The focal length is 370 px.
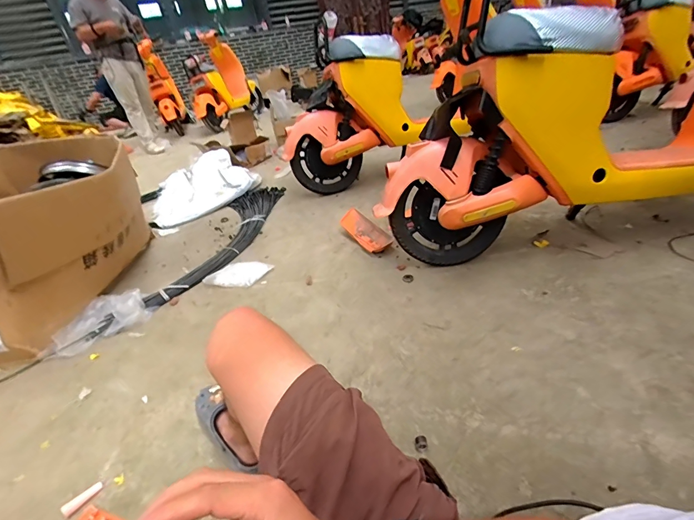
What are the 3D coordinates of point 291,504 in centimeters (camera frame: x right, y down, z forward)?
(-3.8, 16.7, 24.9)

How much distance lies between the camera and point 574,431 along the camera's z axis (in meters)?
0.708

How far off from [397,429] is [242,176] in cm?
182.2

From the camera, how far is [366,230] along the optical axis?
153.6 cm

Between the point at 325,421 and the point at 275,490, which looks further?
the point at 325,421

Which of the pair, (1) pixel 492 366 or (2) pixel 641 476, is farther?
(1) pixel 492 366

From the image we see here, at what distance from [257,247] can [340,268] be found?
414 millimetres

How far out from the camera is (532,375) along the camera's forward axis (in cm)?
82.6

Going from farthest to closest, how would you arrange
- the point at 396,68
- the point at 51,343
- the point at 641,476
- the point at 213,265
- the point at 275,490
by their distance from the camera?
the point at 396,68 > the point at 213,265 > the point at 51,343 > the point at 641,476 > the point at 275,490

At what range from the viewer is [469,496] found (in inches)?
25.06

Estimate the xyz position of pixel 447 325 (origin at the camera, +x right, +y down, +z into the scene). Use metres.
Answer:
(0.275, 0.181, 1.004)

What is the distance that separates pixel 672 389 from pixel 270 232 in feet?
4.706

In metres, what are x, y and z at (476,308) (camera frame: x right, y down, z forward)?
(0.373, 0.140, 1.056)

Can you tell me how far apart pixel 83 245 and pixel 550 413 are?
1366mm

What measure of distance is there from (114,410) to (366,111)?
1579mm

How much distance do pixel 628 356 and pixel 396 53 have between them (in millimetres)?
1667

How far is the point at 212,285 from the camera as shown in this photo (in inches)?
51.97

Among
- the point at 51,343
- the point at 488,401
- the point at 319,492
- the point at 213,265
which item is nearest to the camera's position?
the point at 319,492

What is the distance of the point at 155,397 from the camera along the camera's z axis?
92.0cm

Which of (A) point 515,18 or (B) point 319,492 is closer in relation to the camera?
(B) point 319,492

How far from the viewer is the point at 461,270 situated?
48.37 inches

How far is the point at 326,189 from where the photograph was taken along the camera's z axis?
198.1cm

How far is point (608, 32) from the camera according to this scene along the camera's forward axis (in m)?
1.030
